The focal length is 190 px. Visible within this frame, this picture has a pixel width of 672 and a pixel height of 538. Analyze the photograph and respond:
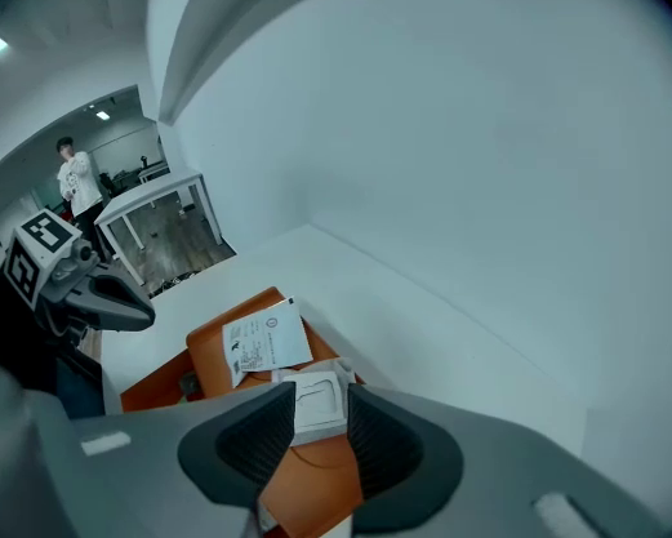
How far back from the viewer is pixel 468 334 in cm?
29.2

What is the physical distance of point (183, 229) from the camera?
2.312 m

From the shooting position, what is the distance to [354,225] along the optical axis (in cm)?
45.4

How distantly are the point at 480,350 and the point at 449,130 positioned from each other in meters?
0.343

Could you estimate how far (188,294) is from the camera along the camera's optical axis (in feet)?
1.139

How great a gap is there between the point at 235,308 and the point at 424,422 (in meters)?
0.232

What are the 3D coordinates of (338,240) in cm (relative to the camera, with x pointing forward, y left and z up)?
(50.0, -0.7, 7.3)

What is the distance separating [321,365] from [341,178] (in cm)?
38.8

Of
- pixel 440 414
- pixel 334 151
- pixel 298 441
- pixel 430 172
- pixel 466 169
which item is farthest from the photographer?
pixel 334 151

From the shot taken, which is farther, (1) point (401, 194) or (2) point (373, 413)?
(1) point (401, 194)

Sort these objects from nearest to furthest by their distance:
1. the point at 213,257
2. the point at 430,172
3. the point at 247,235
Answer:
the point at 430,172 → the point at 247,235 → the point at 213,257

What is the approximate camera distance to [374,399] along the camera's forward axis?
3.12 inches

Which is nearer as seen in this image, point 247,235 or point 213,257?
point 247,235

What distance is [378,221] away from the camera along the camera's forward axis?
0.399 m

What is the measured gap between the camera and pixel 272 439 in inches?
2.86

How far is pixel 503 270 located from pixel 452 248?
3.54 inches

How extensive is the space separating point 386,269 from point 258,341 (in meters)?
0.308

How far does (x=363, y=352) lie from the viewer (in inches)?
10.74

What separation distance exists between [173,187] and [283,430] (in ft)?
6.810

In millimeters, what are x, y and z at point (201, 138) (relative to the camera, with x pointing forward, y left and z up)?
(1096, 939, 958)

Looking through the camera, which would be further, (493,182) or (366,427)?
(493,182)

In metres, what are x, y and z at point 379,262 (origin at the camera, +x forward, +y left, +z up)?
(0.434, -0.098, 0.015)

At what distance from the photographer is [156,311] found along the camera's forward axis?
1.007 ft
